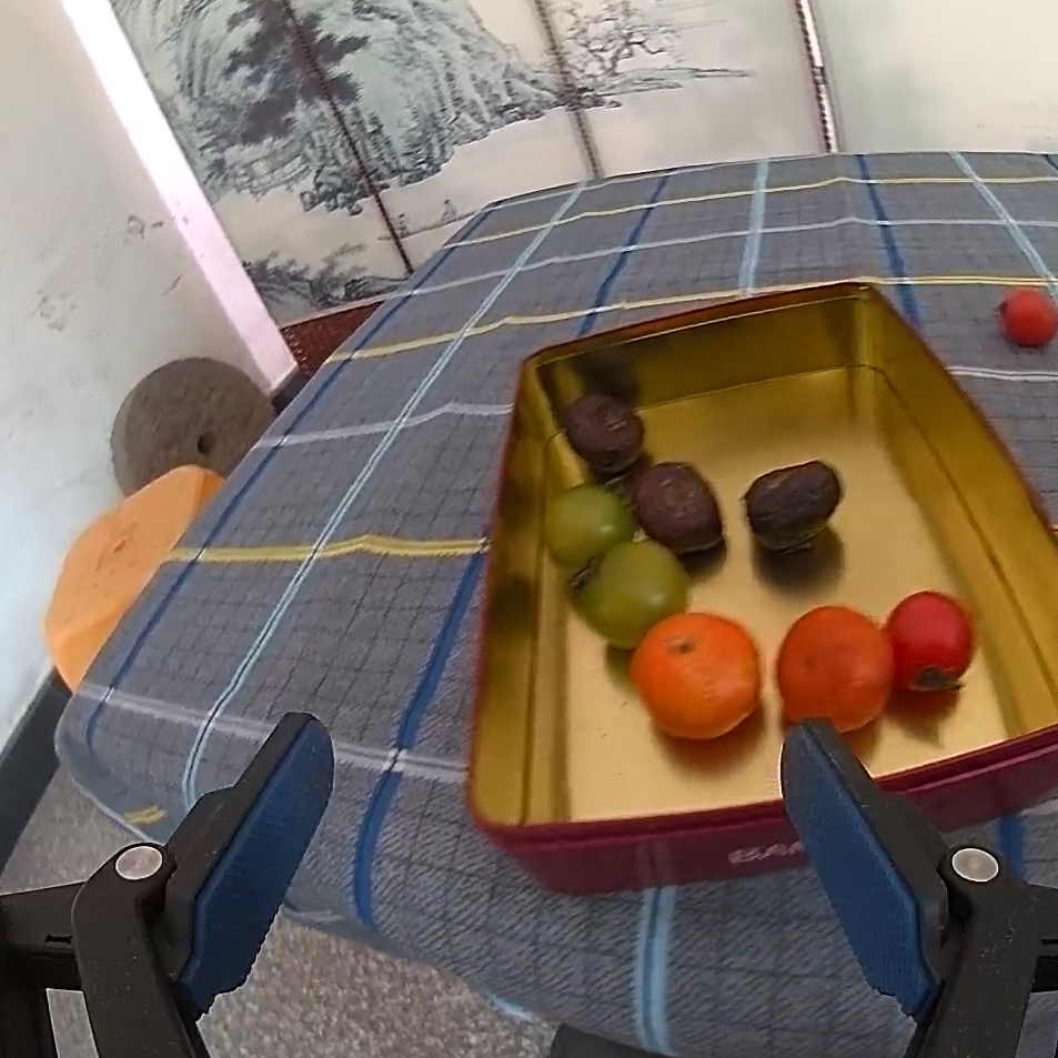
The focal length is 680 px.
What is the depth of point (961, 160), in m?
0.506
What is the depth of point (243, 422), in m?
1.617
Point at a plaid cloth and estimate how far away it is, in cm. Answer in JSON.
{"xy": [325, 625], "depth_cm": 30.1}
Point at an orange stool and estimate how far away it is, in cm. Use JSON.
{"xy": [121, 550], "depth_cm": 78.4}
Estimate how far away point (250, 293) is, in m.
1.625
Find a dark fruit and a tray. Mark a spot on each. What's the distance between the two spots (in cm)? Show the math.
Dark fruit: pixel (787, 504), depth: about 23.4 cm
Tray: pixel (738, 389), depth: about 33.1 cm
Difference in the image plane: about 6.4 cm
Depth difference = 33.1 - 23.4 = 9.7 cm
Straight-line distance = sqrt(difference in the image plane^2 + depth difference^2) = sqrt(6.4^2 + 9.7^2) = 11.6 cm
